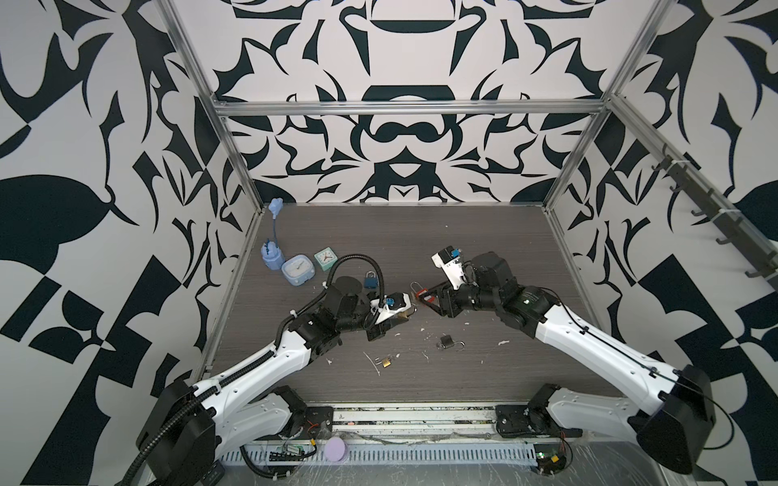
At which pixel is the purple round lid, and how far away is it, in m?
(334, 446), 0.645 m
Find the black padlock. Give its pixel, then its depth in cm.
(447, 341), 88.5 cm
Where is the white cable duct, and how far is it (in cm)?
(233, 455), 71.2 cm
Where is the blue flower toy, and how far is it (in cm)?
(273, 258), 99.9 cm
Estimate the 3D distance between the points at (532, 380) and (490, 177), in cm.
72.6
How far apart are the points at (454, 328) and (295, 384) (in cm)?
47.2
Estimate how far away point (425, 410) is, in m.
0.784
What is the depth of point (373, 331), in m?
0.694
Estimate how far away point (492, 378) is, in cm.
82.9
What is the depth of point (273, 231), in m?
0.946
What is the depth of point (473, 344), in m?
0.883
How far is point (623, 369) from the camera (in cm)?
44.4
